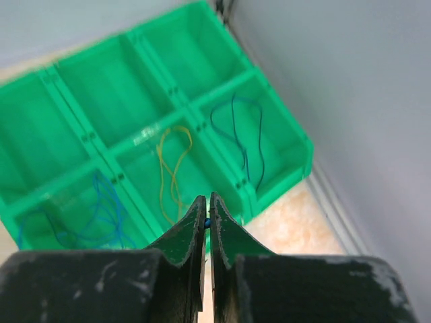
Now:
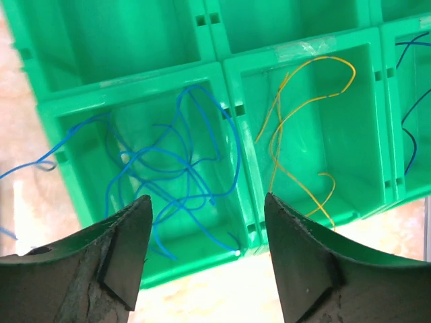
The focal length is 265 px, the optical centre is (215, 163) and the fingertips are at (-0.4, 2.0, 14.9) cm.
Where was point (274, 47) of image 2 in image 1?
[127, 137]
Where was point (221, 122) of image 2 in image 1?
[114, 187]
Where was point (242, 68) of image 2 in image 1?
[114, 155]
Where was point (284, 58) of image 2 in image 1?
[137, 141]
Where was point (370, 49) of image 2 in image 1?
[186, 117]
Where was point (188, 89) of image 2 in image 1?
[95, 176]
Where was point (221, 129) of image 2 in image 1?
[115, 191]
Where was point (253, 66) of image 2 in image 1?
[121, 151]
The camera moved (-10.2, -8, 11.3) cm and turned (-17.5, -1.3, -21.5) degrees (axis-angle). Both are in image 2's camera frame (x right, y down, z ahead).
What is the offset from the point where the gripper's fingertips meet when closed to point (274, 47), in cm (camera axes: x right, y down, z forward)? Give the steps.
Match in image 1: (127, 137)
Lens distortion: small
Without the rotation = (127, 137) rotated by (17.5, 1.3, 21.5) degrees = (158, 19)
Shift in x = 158 - 274 = -116 px
Pixels from centre = 158 - 215 = -57 px
Depth = (focal length · move right - pixels from centre · move ahead) / shift = (265 · (-10.2) - (-57) · 11.3) / (-116) = (-2703 - (-644.1)) / (-116) = -2058.9 / (-116) = 17.7 cm
Right of the camera = (x - centre x) · depth / focal length = (274 - 215) · 17.7 / 265 = 3.9 cm
Down from the camera = (y - centre y) · depth / focal length = (47 - 163) · 17.7 / 265 = -7.7 cm
Offset = (right, down, depth) - fingertips = (3.9, -7.7, 17.7) - (-0.4, 2.0, 14.9) = (4.3, -9.7, 2.8) cm
Would closing now pinch that exact spot? no
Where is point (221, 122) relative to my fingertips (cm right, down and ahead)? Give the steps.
Match in image 1: (114, 187)
Lens distortion: small
Without the rotation = (114, 187) rotated by (17.5, 1.3, 21.5) degrees = (130, 68)
Shift in x = 130 - 221 = -91 px
Pixels from centre = 130 - 215 = -85 px
Depth = (focal length · move right - pixels from centre · move ahead) / shift = (265 · (-10.2) - (-85) · 11.3) / (-91) = (-2703 - (-960.5)) / (-91) = -1742.5 / (-91) = 19.1 cm
Right of the camera = (x - centre x) · depth / focal length = (221 - 215) · 19.1 / 265 = 0.4 cm
Down from the camera = (y - centre y) · depth / focal length = (122 - 163) · 19.1 / 265 = -3.0 cm
Offset = (right, down, depth) - fingertips = (0.4, -3.0, 19.1) - (-0.4, 2.0, 14.9) = (0.8, -5.0, 4.2) cm
Would closing now pinch that exact spot? no
